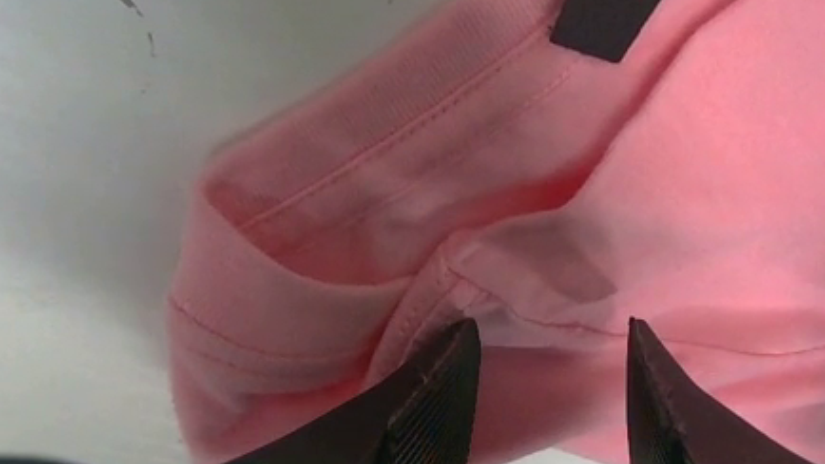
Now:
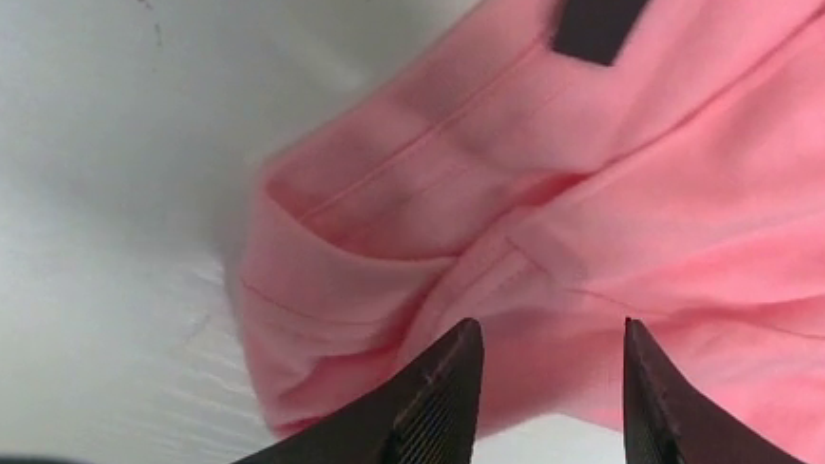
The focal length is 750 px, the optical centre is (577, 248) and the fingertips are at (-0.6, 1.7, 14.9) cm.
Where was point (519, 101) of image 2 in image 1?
[508, 97]
